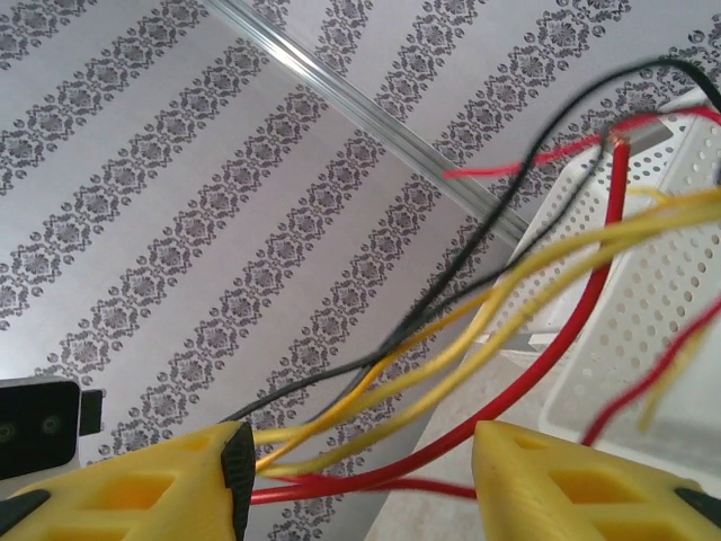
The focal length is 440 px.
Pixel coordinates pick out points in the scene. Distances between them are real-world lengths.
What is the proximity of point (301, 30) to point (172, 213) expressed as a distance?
38.9cm

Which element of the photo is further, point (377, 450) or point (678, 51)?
point (377, 450)

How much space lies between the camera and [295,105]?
80.6 centimetres

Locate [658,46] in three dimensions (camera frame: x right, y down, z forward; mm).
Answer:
(333, -255, 490)

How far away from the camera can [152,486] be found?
0.072m

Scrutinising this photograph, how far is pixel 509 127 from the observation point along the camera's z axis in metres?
0.695

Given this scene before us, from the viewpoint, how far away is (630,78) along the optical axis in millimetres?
533

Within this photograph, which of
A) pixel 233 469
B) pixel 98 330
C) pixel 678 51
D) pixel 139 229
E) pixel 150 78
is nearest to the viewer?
pixel 233 469

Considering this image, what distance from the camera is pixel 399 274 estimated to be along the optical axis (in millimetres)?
792

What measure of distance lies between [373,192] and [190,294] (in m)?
0.363

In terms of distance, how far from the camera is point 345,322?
74.6cm

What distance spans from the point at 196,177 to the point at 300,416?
0.422m

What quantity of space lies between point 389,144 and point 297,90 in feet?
0.640

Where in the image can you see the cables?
(492, 298)

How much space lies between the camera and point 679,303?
35.2 cm

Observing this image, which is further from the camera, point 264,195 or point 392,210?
point 392,210

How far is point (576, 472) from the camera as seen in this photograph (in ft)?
0.231

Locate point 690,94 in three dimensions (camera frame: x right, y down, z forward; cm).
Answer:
(34.8, -19.1, 46.3)
